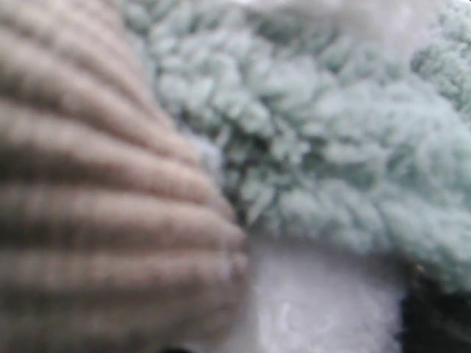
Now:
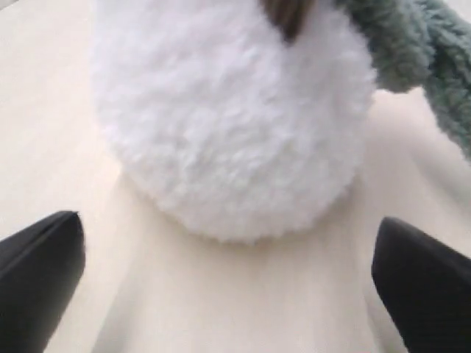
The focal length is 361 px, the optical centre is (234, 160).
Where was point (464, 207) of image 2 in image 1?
out of view
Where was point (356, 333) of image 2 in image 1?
out of view
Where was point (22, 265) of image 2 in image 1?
out of view
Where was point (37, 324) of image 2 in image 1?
on the gripper
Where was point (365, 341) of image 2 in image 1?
out of view
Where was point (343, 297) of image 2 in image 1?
out of view
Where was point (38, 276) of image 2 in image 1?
on the gripper
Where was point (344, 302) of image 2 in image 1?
out of view
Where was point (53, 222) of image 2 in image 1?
on the gripper
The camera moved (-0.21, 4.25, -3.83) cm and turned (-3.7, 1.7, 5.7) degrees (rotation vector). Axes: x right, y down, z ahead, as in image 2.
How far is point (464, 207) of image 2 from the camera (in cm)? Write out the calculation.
In image 1: out of view, so can't triangulate
Depth ≈ 17.3 cm
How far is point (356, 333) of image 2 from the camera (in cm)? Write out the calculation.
In image 1: out of view, so can't triangulate
Depth ≈ 13.2 cm
